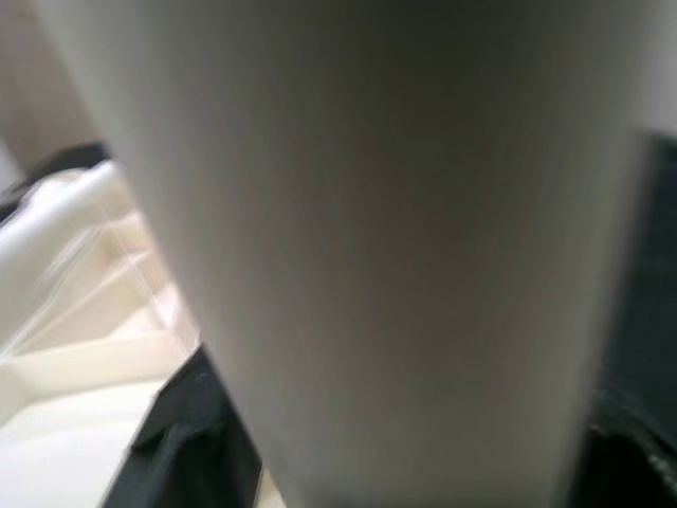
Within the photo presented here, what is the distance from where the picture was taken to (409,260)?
51mm

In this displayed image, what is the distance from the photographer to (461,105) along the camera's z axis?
0.152ft

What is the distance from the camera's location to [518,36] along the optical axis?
1.77 inches

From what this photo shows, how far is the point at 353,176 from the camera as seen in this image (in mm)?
48

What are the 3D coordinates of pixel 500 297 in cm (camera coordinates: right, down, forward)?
(2.0, 0.6, 5.3)

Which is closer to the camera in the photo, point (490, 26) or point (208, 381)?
point (490, 26)

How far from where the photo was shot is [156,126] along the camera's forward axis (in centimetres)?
5.2

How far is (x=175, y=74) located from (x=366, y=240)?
2.9 centimetres

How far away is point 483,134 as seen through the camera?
47mm

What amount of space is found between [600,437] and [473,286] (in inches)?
1.27

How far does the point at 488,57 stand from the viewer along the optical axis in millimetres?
45

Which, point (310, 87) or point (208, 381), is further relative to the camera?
point (208, 381)

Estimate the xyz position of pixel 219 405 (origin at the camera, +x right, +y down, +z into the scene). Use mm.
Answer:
(-19, 24, 66)

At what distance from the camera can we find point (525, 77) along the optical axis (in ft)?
0.151

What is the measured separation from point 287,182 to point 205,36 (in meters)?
0.018

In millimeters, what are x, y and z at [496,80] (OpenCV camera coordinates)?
(17, -18, 46)

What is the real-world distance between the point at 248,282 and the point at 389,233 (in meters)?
0.020

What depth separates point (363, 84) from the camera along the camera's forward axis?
45 millimetres
